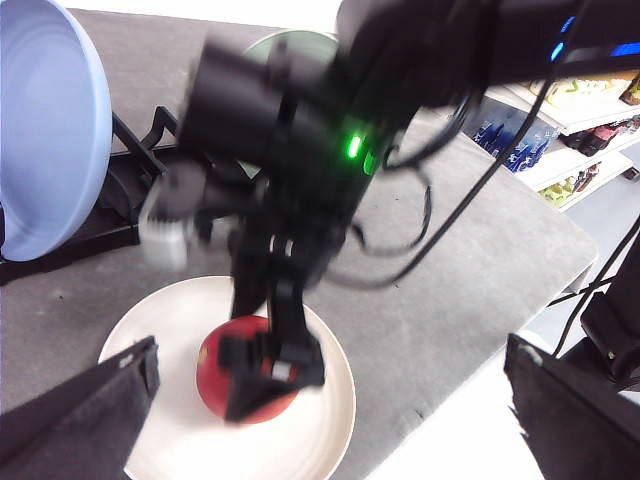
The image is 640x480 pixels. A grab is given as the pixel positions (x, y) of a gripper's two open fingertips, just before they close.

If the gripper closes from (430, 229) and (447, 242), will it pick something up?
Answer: Yes

